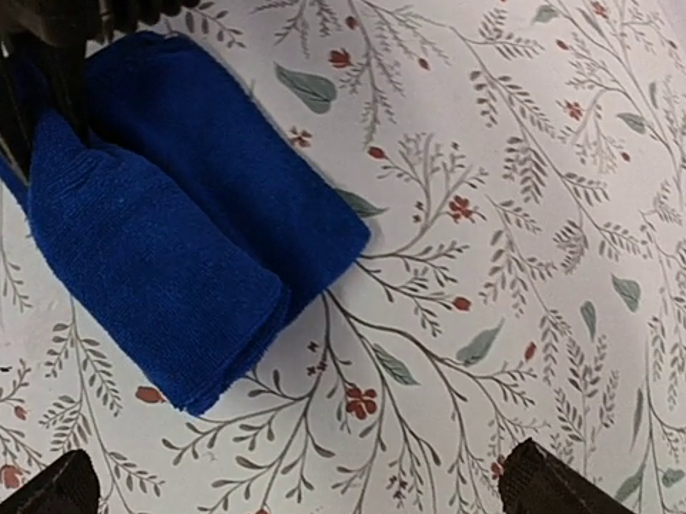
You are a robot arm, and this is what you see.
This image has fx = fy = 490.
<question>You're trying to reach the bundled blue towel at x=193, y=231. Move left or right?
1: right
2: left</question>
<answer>2</answer>
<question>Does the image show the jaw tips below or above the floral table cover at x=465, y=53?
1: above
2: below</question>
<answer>2</answer>
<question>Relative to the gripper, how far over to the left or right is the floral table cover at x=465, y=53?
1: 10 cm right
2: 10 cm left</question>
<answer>1</answer>
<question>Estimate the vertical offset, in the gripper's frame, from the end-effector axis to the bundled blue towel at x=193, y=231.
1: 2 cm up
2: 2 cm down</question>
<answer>1</answer>
